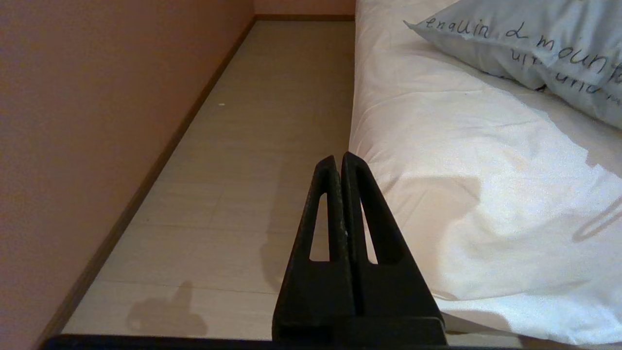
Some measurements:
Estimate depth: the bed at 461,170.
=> 38.1 centimetres
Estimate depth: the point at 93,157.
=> 86.1 centimetres
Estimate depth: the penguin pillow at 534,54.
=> 39.2 centimetres
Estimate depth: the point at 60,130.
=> 75.5 centimetres
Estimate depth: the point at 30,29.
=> 67.2 centimetres
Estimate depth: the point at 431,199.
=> 39.0 centimetres
